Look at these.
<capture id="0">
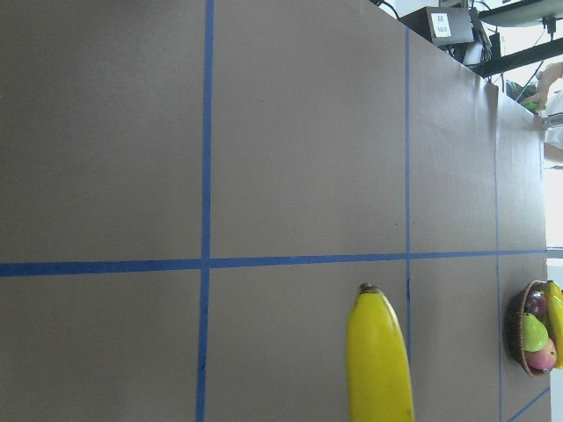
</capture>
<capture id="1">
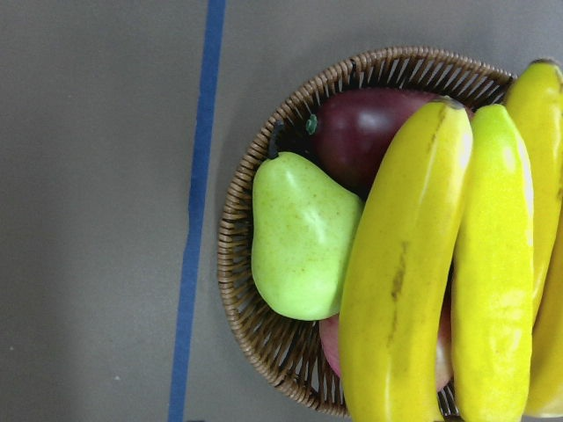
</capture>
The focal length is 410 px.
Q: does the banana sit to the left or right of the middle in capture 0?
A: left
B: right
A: B
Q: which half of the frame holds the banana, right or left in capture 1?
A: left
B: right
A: B
